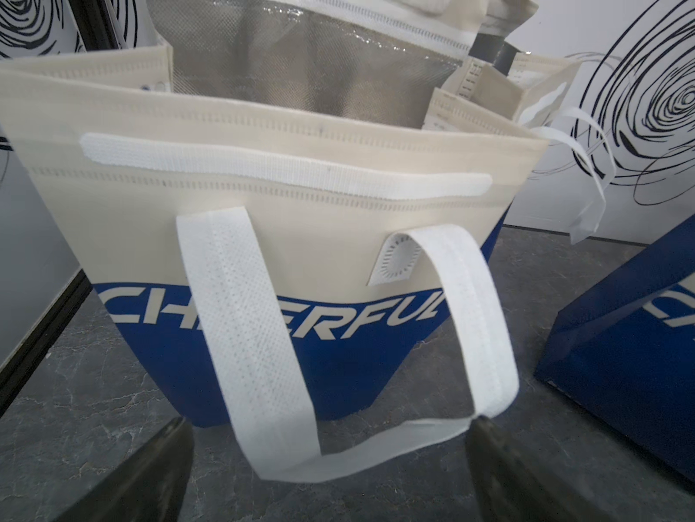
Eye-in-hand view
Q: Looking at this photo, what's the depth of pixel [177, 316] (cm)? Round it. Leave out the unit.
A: 14
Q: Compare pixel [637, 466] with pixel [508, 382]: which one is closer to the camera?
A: pixel [508, 382]
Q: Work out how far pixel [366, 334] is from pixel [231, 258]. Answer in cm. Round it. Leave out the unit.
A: 11
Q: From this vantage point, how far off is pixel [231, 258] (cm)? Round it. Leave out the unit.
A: 10
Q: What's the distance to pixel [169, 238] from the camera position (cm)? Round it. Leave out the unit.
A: 11
